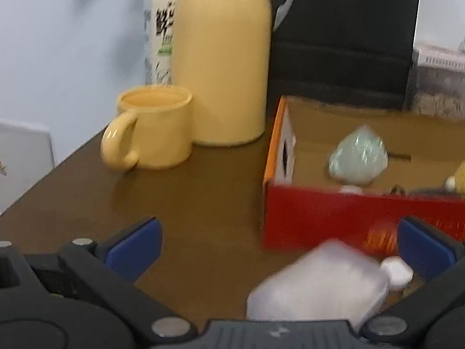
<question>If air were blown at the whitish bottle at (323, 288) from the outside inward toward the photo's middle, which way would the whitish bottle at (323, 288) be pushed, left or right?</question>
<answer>Left.</answer>
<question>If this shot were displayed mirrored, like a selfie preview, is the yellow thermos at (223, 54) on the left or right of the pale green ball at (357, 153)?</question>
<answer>Right.</answer>
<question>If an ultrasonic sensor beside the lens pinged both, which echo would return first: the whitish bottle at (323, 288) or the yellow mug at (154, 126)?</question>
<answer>The whitish bottle.</answer>
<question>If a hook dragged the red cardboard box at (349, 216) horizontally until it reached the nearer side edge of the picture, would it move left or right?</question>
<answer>Right.</answer>
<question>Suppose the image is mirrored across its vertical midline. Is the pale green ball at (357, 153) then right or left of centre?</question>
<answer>Left.</answer>
